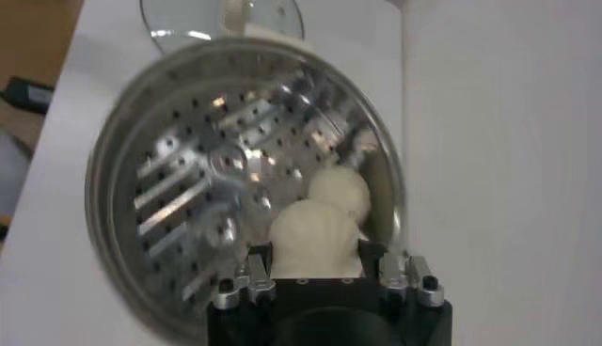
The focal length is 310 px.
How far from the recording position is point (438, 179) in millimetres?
551

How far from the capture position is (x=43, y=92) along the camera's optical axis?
1020 mm

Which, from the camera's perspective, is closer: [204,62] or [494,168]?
[204,62]

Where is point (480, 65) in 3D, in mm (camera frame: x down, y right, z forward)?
(-193, 301, 524)

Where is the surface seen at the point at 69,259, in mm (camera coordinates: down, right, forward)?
(102, -298, 390)

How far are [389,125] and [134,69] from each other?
1.559 ft

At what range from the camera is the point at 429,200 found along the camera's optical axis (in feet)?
1.836

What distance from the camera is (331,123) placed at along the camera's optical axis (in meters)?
0.385

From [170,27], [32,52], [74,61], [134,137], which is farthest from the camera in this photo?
[32,52]

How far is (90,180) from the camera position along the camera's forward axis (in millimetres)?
235

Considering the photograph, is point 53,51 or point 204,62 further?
point 53,51

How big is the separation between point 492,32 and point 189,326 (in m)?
0.615

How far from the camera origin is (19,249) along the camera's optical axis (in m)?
0.375

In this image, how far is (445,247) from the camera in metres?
0.499

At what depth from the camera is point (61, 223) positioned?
39.6cm

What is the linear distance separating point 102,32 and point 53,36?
2.865ft

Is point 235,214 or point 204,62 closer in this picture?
point 204,62

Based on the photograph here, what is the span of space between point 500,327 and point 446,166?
25.8 centimetres

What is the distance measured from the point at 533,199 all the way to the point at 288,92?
1.154 ft

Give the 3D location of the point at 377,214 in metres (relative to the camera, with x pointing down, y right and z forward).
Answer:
(0.042, 0.085, 0.357)

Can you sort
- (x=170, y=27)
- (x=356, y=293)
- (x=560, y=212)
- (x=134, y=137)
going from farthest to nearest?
(x=170, y=27) > (x=560, y=212) > (x=134, y=137) > (x=356, y=293)

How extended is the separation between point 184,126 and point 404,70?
21.29 inches

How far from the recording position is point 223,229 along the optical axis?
0.325 metres
